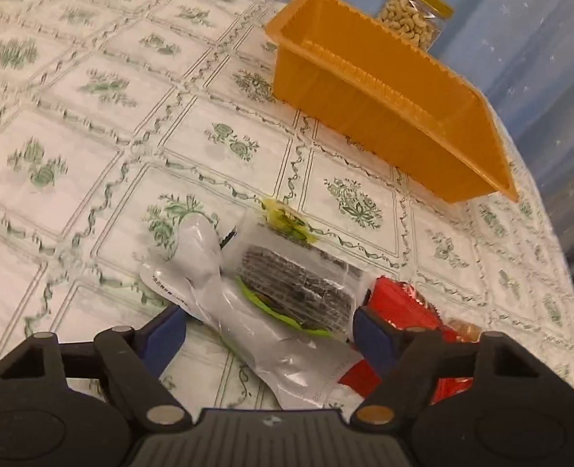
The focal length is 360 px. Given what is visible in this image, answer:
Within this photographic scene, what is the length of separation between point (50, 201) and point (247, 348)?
128 millimetres

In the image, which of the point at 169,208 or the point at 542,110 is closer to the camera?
the point at 169,208

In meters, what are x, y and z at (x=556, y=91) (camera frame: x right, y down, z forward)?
(0.779, -0.396, 0.746)

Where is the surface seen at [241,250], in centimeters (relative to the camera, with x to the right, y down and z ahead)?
(-2.3, 0.9, 18.0)

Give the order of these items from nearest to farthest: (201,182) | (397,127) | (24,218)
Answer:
(24,218), (201,182), (397,127)

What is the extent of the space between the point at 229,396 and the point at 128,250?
0.09 m

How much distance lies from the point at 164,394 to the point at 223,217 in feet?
0.48

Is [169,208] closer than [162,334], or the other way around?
[162,334]

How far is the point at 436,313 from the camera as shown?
0.725 feet

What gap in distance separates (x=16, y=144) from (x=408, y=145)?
29.6 centimetres

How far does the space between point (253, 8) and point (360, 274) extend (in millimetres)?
380

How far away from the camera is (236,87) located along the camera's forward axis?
28.6 centimetres

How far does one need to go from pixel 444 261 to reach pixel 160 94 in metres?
0.26

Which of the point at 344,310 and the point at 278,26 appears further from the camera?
the point at 278,26

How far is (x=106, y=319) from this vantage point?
0.15 metres

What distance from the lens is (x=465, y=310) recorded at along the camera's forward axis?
0.850 feet

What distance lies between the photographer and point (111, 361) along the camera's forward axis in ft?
0.25

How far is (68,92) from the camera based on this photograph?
0.663 ft

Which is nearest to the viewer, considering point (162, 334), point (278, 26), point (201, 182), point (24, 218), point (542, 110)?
point (162, 334)

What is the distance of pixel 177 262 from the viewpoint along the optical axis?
0.17 meters

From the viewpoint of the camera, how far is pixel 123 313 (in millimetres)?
151

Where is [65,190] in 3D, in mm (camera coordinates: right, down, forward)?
(-121, -23, 168)

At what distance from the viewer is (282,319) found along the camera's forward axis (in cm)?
15.7
